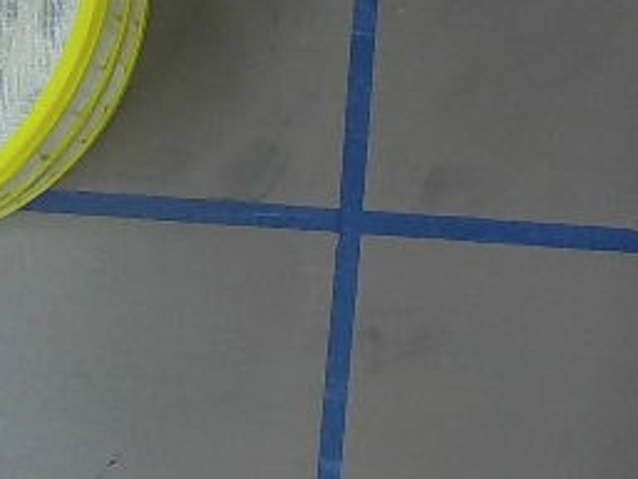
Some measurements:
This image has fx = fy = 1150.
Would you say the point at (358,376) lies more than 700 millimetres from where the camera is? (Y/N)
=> N
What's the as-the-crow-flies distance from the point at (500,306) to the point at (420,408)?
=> 54 millimetres
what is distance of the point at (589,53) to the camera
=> 473 millimetres
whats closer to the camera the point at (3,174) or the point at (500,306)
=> The point at (3,174)
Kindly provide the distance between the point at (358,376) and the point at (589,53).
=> 162 millimetres
